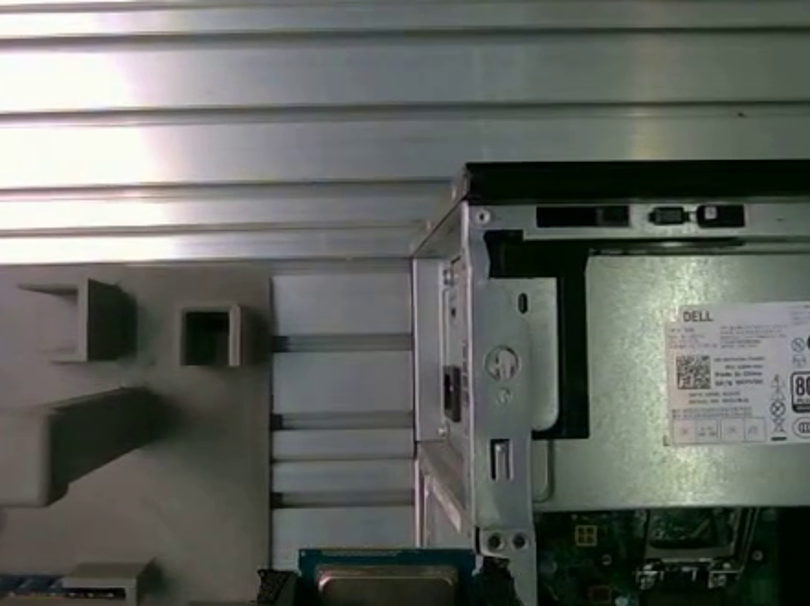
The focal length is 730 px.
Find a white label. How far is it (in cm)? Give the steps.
Location: (799, 371)
Edges: (793, 304), (795, 441)
Size in the image = √((795 − 793)² + (441 − 304)²) = 137 px
Actual size ≈ 4.1 cm
Depth = focal length × actual size ÷ size in the image = 730 × 4.1 ÷ 137 = 21.8 cm
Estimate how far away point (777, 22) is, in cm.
37.6
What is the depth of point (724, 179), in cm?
20.6
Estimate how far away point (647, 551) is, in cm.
35.0
